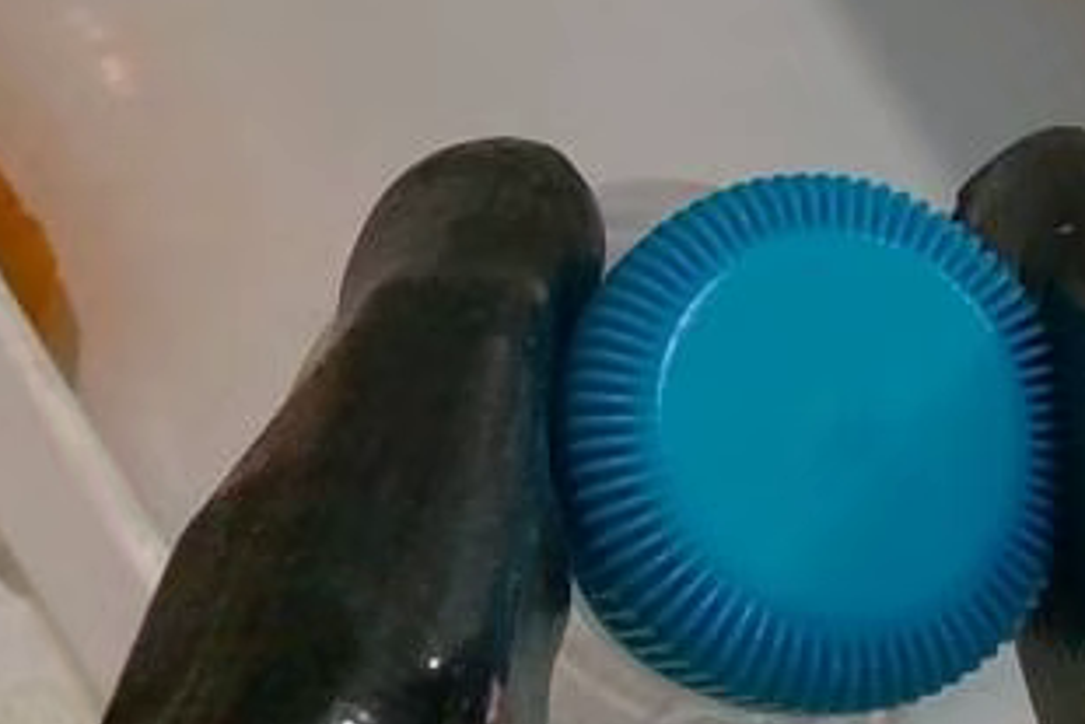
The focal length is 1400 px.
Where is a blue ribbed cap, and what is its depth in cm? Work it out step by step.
Pixel: (806, 435)
Edges: (803, 176), (803, 708)
Size in pixels = 708 − 176 = 532 px
True size ≈ 2.9 cm
Depth = focal length × true size / size in pixels = 1400 × 2.9 / 532 = 7.6 cm
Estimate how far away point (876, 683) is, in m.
0.07
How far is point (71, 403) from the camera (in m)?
0.23
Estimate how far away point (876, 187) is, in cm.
8.2
